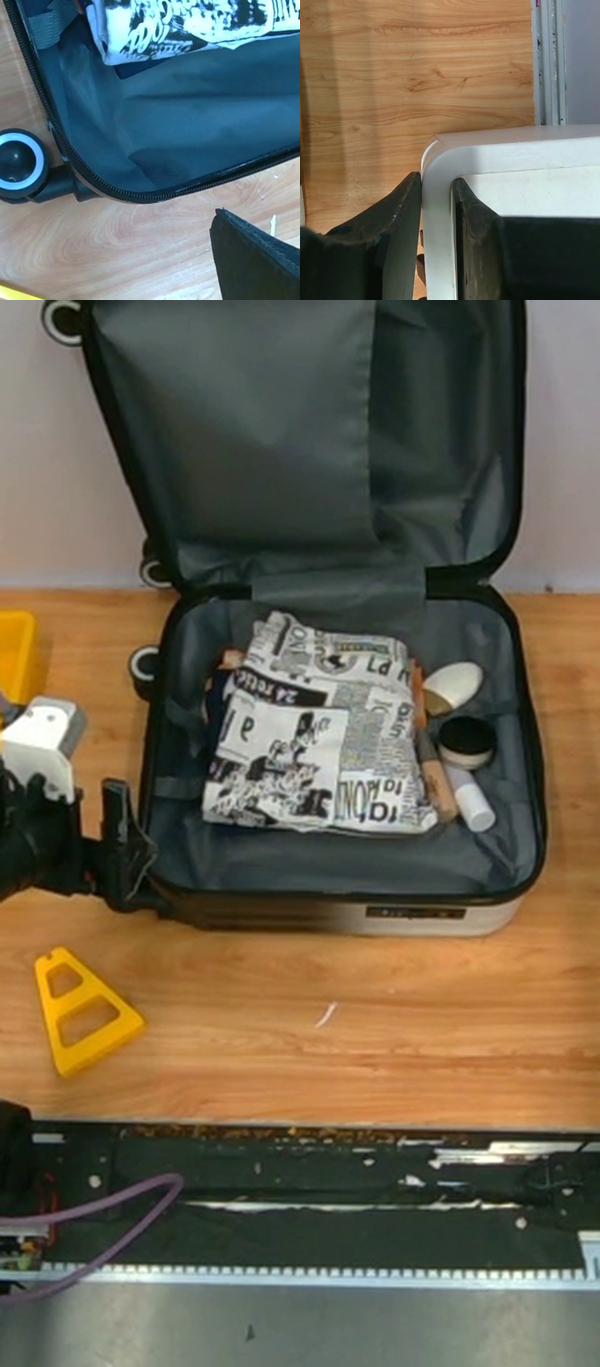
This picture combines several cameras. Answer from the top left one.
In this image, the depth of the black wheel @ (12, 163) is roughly 28.5 cm.
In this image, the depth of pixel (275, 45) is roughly 40.7 cm.
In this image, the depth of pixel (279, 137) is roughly 30.8 cm.
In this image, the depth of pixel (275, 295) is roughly 9.7 cm.
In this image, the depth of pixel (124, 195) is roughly 24.1 cm.
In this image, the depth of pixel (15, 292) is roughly 29.7 cm.
